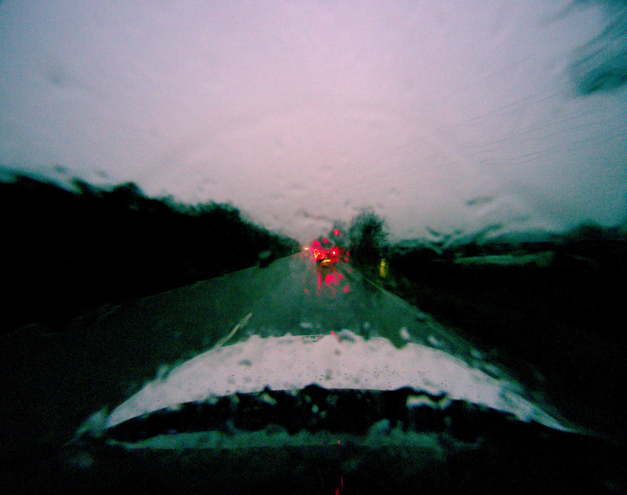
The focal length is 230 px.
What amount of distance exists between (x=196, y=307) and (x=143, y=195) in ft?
40.6

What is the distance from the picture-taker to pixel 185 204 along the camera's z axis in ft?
65.3

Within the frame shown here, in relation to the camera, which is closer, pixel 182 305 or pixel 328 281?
pixel 182 305

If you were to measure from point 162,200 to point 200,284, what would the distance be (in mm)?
8508

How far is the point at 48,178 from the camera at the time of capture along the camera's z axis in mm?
10033

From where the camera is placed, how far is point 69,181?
11.0m

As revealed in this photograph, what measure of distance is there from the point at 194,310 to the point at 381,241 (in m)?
30.3

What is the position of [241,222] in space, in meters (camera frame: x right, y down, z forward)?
(-10.14, -3.06, 31.01)

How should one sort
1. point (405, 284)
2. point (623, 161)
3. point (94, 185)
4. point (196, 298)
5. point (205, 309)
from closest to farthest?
point (205, 309)
point (196, 298)
point (405, 284)
point (94, 185)
point (623, 161)

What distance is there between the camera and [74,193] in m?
10.9

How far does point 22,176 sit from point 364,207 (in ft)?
113

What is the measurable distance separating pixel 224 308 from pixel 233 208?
24.2 m

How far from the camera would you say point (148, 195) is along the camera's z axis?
1512cm

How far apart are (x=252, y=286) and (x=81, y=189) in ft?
31.7

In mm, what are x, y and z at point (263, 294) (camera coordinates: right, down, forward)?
(-1830, 1622, 7868)

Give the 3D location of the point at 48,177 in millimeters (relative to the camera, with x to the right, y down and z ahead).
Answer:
(-11418, -2870, 9930)

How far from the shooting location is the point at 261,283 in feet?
32.9

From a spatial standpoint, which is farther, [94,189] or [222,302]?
[94,189]

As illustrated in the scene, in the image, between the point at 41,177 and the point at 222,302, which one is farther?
the point at 41,177

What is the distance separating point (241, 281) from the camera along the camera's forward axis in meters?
11.0

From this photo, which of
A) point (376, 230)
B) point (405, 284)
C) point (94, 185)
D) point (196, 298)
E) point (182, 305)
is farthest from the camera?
point (376, 230)

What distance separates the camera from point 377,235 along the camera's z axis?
110 feet

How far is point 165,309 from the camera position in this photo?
612 cm
